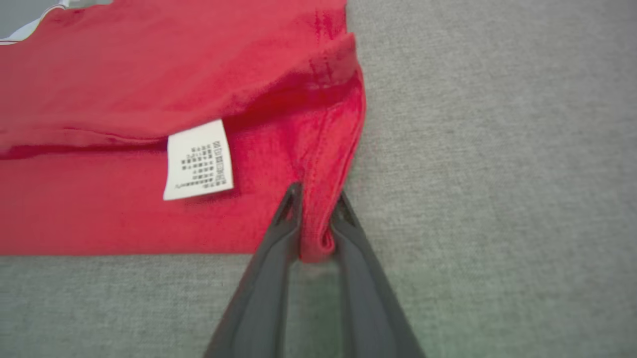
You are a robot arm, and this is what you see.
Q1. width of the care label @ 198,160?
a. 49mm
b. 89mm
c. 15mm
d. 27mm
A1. d

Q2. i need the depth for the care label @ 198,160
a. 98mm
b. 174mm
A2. a

